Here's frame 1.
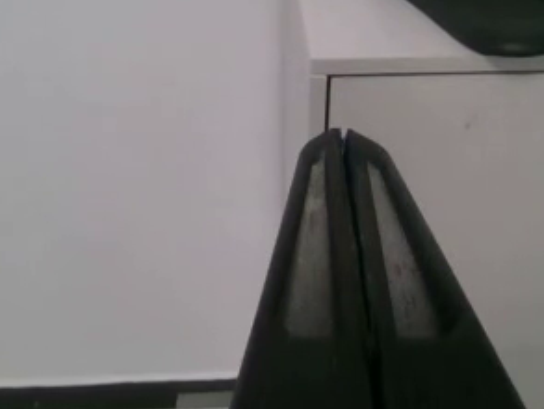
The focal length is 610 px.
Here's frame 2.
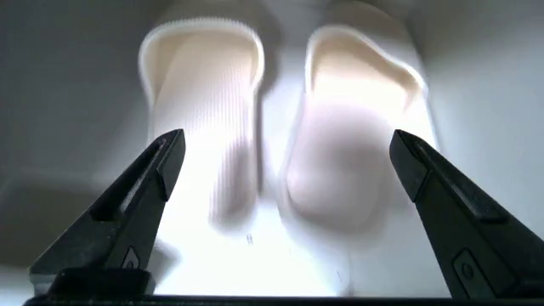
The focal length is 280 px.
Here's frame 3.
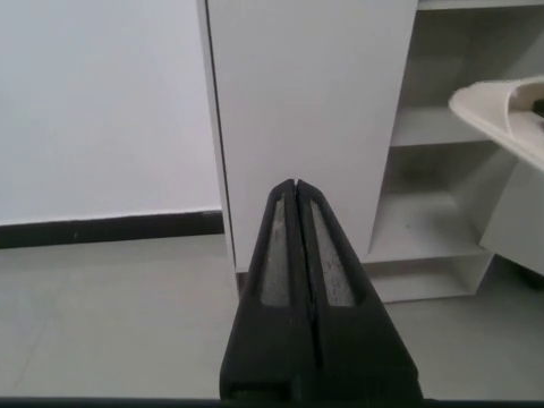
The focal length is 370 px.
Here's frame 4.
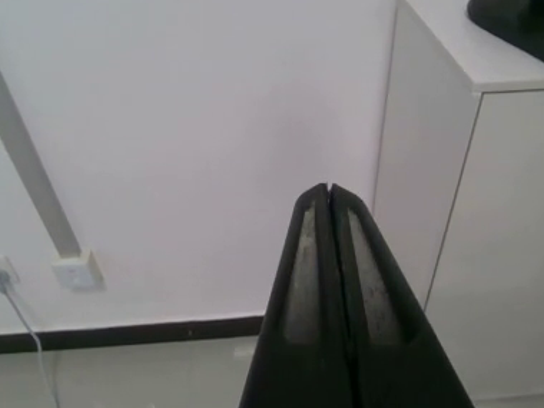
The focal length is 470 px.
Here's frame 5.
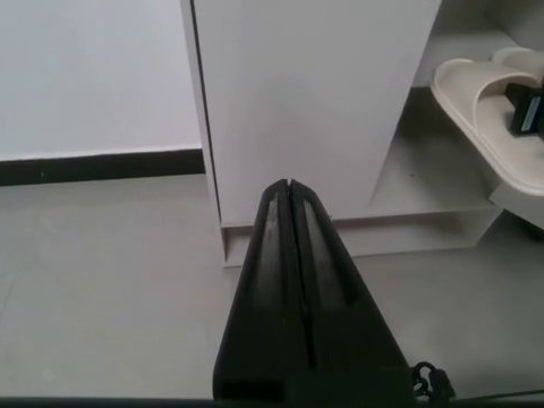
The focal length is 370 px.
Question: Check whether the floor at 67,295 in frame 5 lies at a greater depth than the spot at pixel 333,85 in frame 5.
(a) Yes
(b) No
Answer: (a) Yes

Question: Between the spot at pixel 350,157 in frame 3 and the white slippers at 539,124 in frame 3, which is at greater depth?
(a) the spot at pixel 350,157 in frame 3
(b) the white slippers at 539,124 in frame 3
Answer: (a) the spot at pixel 350,157 in frame 3

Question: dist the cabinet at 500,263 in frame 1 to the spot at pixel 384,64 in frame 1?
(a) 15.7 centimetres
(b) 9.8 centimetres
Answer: (a) 15.7 centimetres

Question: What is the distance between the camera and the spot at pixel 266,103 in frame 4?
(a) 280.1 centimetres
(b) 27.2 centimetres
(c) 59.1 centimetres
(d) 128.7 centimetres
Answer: (c) 59.1 centimetres

